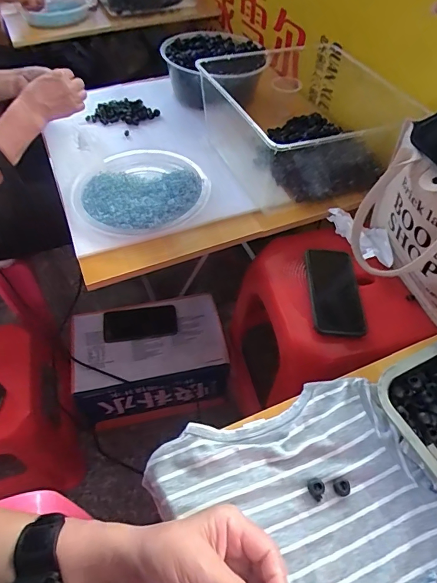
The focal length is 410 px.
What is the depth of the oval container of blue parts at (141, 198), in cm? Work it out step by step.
Opposite edges: (73, 206), (207, 178)
True span ≈ 24.3 cm
Span in pixels = √((207 - 73)² + (206 - 178)²) = 137 px
Distance = focal length · true span / span in pixels = 410 · 24.3 / 137 = 72.7 cm
